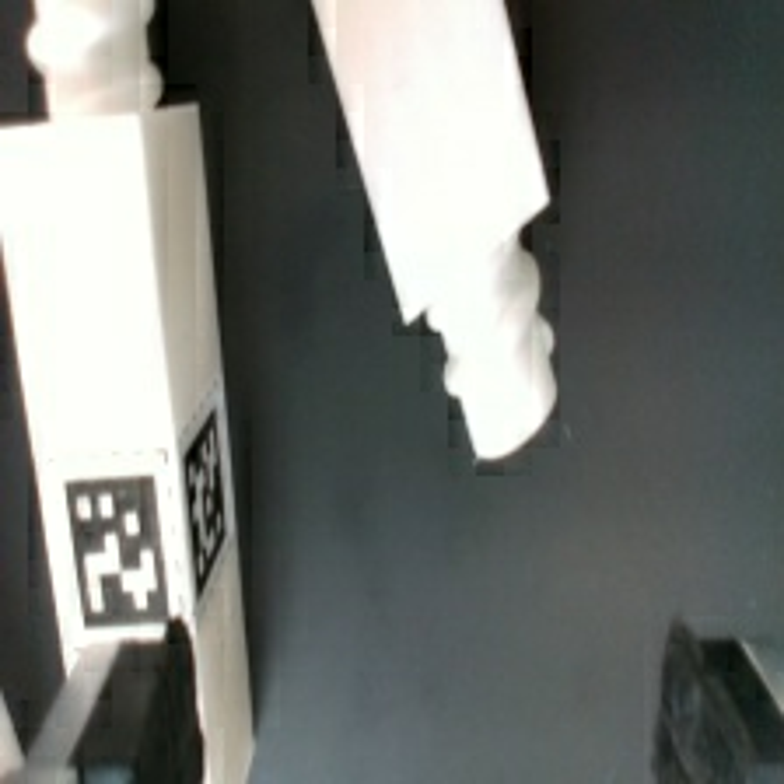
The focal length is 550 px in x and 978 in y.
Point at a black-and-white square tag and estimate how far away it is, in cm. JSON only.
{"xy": [117, 533], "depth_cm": 11.9}
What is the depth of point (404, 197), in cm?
10.6
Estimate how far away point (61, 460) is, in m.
0.116
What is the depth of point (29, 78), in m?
0.131
